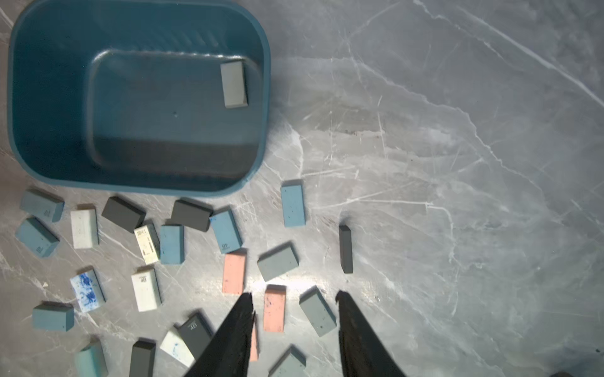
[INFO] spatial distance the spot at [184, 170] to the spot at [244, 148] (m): 0.077
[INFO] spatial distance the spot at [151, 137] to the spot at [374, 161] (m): 0.269
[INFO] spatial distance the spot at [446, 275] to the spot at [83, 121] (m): 0.466
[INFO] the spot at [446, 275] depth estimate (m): 0.251
